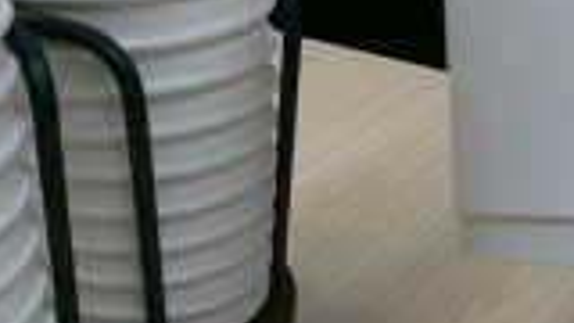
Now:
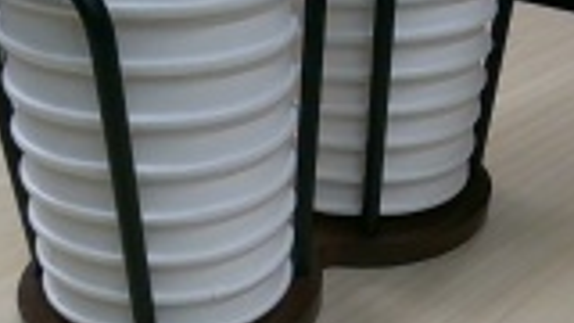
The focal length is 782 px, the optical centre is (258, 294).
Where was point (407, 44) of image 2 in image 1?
[172, 181]
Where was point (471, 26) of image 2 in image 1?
[249, 151]
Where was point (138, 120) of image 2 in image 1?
out of view
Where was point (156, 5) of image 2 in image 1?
out of view
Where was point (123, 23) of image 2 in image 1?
out of view
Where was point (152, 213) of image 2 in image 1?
out of view
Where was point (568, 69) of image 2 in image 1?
[383, 130]
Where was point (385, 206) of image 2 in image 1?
out of view
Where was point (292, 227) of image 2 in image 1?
out of view
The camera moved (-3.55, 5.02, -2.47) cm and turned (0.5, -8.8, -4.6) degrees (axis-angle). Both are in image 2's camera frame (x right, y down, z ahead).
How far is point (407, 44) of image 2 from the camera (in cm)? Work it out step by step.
In image 1: (172, 181)
Lens distortion: small
Corrected for the turn = (172, 181) rotated by (-0.5, 8.8, 4.6) degrees = (301, 187)
Shift in y = 187 - 44 = 143 px
Pixels from centre = 187 - 294 = -107 px
Depth = (focal length * move down - pixels from centre * move ahead) / shift = (782 * 5.02 - (-107) * (-2.47)) / 143 = (3925.64 - 264.29) / 143 = 3661.35 / 143 = 25.6 cm
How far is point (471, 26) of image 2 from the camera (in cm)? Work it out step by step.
In image 1: (249, 151)
Lens distortion: small
Corrected for the turn = (249, 151) rotated by (-0.5, 8.8, 4.6) degrees = (381, 161)
Shift in y = 161 - 26 = 135 px
Pixels from centre = 161 - 294 = -133 px
Depth = (focal length * move down - pixels from centre * move ahead) / shift = (782 * 5.02 - (-133) * (-2.47)) / 135 = (3925.64 - 328.51) / 135 = 3597.13 / 135 = 26.6 cm
